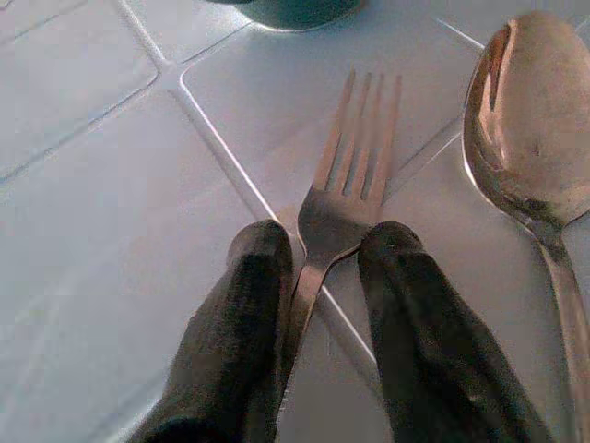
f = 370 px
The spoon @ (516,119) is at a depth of 0.108 metres.
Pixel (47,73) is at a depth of 0.170 metres.
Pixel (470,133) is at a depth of 0.113 metres.
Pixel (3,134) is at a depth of 0.152 metres.
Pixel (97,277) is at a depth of 0.112 metres.
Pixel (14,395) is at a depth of 0.097 metres.
